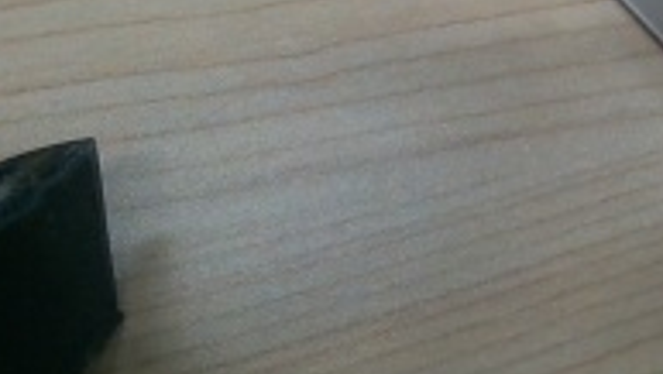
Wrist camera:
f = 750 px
Operator: What's the camera's distance to point (520, 180)? Use millimetres.
Robot: about 106mm
Operator: how far away is point (269, 125) from the camera in this shot
Use millimetres.
Robot: about 113mm
Operator: i need the depth for point (279, 358)
Use millimetres.
Robot: about 100mm
